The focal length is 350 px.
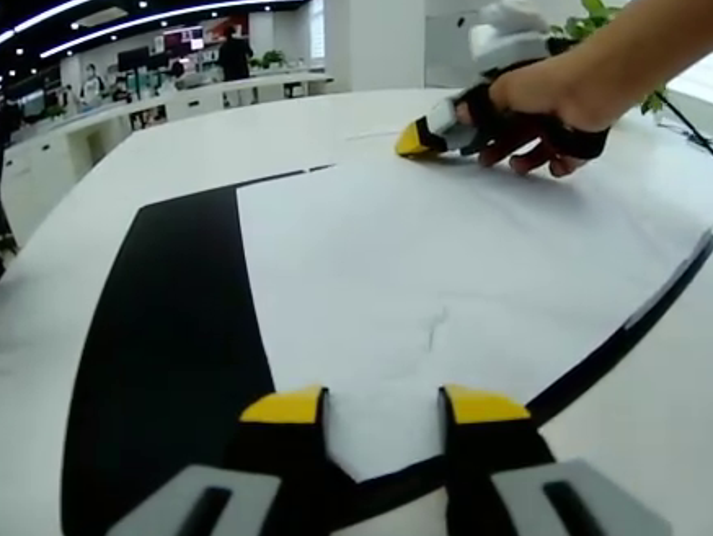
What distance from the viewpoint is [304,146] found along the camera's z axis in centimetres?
43.9

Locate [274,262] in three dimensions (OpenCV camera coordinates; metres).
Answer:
(-0.050, -0.003, 0.208)

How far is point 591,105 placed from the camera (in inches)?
6.44

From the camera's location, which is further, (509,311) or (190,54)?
(190,54)

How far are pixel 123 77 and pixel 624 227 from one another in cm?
591.4

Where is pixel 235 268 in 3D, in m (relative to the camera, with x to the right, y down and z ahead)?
(-0.075, 0.002, 0.205)

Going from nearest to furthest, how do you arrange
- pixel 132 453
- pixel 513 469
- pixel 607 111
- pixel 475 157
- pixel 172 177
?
pixel 513 469 → pixel 132 453 → pixel 607 111 → pixel 475 157 → pixel 172 177

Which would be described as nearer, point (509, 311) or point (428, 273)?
point (509, 311)

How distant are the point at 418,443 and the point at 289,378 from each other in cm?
5.8

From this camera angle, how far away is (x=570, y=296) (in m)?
0.15

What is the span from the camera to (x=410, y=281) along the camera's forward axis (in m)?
0.18

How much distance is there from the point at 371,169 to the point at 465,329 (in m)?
0.22

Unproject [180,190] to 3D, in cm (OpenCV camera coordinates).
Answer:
(-19.4, -7.9, 33.3)

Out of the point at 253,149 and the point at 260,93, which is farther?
the point at 260,93

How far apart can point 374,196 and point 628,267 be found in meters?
0.20

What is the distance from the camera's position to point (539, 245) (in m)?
0.19

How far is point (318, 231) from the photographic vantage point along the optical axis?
0.770 feet

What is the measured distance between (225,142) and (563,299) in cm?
51.5

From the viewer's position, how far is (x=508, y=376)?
4.87 inches

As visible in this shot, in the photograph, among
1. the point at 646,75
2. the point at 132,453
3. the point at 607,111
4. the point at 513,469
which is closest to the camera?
the point at 513,469

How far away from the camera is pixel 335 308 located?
169mm

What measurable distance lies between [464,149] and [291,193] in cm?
16.3

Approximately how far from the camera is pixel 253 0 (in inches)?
192.70
